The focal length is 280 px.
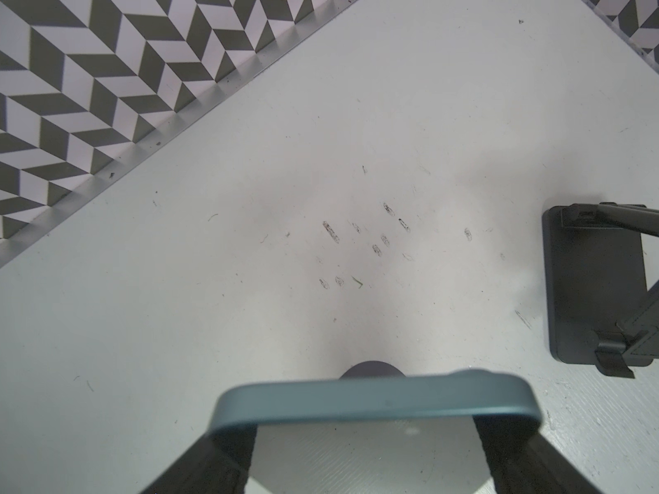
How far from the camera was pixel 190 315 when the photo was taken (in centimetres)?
25.2

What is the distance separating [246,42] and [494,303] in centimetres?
33.0

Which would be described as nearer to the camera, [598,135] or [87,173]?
[598,135]

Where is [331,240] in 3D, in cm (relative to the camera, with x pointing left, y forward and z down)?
(-0.4, 23.9, -0.4)

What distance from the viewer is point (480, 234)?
21.4 cm

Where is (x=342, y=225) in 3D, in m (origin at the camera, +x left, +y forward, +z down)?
(-0.014, 0.240, -0.017)

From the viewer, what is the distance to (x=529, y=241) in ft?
0.67

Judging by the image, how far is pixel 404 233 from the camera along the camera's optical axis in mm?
227

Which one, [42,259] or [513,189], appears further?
[42,259]

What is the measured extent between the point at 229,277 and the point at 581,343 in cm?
28.4

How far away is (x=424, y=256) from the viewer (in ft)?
0.72

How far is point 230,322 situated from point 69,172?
211mm

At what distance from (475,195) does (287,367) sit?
0.21 metres

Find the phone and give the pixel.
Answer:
(374, 403)

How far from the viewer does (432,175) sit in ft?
0.76

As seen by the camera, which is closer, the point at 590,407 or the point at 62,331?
the point at 590,407

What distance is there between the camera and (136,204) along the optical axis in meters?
0.29

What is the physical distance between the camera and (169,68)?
0.915ft
